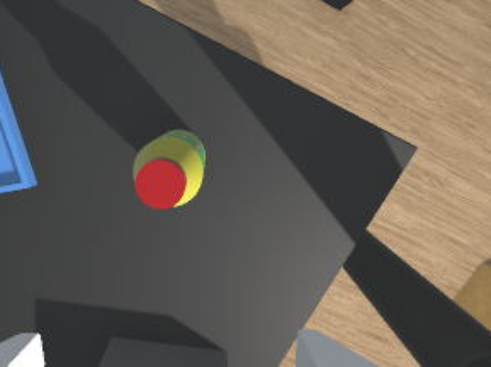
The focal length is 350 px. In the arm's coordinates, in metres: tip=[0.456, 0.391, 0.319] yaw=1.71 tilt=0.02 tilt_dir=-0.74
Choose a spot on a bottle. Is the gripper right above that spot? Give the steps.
Bottle: pixel (167, 175)
Where the gripper would land: (201, 170)
Gap right in the image ≈ -0.016 m
Gap up in the image ≈ 0.019 m
Image right, in the arm's axes = (cos(yaw), sin(yaw)) = (cos(1.71), sin(1.71)) = (-0.139, 0.990)
Image up, in the arm's axes = (-sin(yaw), cos(yaw)) = (-0.990, -0.139)
Move = gap right × image right + gap up × image up = -0.016 × (-0.139, 0.990) + 0.019 × (-0.990, -0.139) = (-0.017, -0.018) m
New position = tip + move = (0.456, 0.391) + (-0.017, -0.018) = (0.439, 0.373) m
Distance to move = √((-0.017)² + (-0.018)²) = 0.025 m
Lined up (within 0.02 m)? 0.025 ≥ 0.02, so no
